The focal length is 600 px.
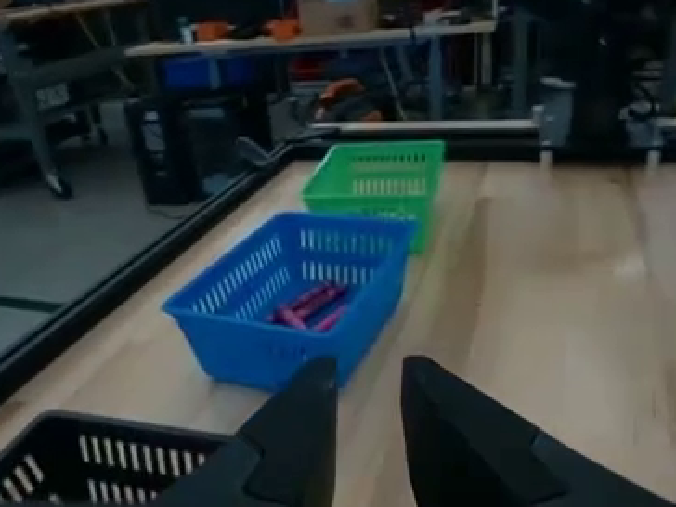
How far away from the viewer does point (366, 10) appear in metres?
2.657

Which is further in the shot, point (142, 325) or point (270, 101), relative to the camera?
point (270, 101)

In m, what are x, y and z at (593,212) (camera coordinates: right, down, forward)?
(0.232, -0.037, 0.552)

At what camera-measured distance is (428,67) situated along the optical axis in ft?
10.078

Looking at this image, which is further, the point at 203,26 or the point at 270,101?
the point at 270,101

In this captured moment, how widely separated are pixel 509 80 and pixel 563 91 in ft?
9.137

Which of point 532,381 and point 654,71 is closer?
point 532,381

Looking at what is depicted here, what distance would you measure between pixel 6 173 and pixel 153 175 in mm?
1310

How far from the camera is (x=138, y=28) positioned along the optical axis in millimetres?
3886

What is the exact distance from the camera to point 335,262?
45.5cm

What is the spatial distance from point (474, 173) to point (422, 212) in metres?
0.217

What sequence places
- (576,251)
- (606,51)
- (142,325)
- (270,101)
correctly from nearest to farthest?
(142,325) → (576,251) → (606,51) → (270,101)

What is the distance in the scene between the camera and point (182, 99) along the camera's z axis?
2.994 m

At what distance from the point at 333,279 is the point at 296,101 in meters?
3.366

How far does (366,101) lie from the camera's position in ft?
8.046

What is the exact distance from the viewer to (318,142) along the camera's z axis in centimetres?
79.2

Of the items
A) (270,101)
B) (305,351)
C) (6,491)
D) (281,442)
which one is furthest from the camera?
(270,101)

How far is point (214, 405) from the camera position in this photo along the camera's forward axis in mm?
353

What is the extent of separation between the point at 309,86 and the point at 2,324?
2.224 m

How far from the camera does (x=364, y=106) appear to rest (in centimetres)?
242.8

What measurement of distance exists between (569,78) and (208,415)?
1.738ft

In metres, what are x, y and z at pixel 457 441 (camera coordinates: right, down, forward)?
(0.015, 0.024, 0.075)

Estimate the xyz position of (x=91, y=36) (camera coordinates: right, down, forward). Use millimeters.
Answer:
(-1533, -1351, 3765)
